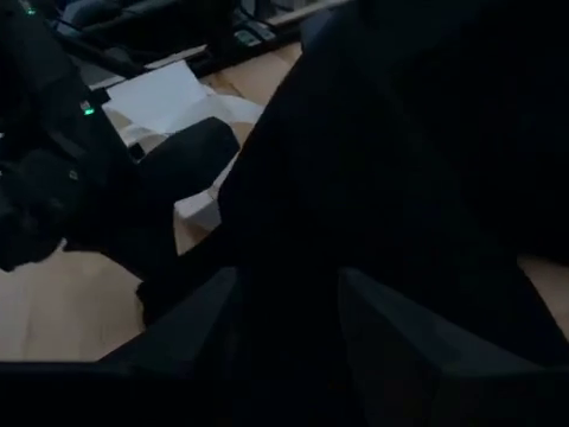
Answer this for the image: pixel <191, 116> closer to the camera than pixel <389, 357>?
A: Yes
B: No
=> B: No
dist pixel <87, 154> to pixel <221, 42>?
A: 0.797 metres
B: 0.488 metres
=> B: 0.488 metres
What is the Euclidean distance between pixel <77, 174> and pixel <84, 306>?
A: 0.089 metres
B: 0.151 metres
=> B: 0.151 metres
